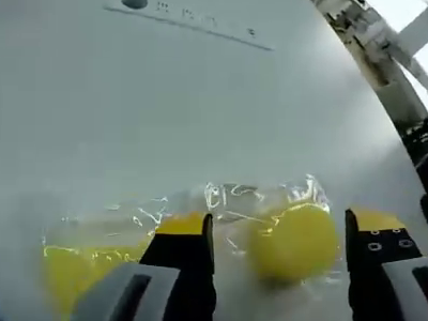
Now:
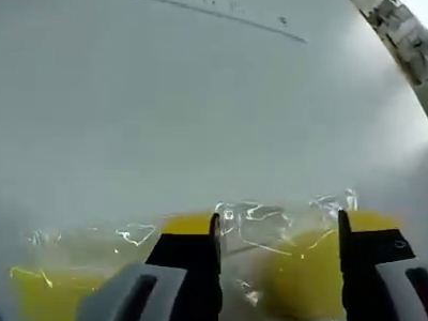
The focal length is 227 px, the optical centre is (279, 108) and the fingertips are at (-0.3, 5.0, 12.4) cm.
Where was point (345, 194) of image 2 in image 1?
[305, 178]
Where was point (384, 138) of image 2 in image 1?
[349, 136]
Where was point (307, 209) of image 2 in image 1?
[275, 189]
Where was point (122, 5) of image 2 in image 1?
[110, 19]
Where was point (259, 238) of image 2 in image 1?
[240, 209]
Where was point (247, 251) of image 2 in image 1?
[235, 222]
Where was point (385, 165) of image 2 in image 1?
[347, 158]
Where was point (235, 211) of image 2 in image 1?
[220, 188]
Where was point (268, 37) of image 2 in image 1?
[240, 49]
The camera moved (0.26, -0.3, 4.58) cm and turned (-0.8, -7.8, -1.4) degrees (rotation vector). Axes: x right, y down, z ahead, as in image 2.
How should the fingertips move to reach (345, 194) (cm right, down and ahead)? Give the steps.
In image 1: (305, 178)
Lens distortion: too large to triangulate
Depth by eye ≈ 21.8 cm
Right of the camera ≈ 6.8 cm
Down from the camera ≈ 8.9 cm
From the fingertips = (right, down, depth) − fingertips = (6.8, 8.9, 21.8) − (-0.3, 5.0, 12.4) = (7.1, 3.9, 9.4) cm
Between the fingers? no
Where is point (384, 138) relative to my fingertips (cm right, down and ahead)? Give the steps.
In image 1: (349, 136)
Lens distortion: too large to triangulate
Depth by eye ≈ 33.3 cm
Right of the camera ≈ 16.8 cm
Down from the camera ≈ 4.8 cm
From the fingertips = (right, down, depth) − fingertips = (16.8, 4.8, 33.3) − (-0.3, 5.0, 12.4) = (17.1, -0.2, 20.9) cm
Between the fingers? no
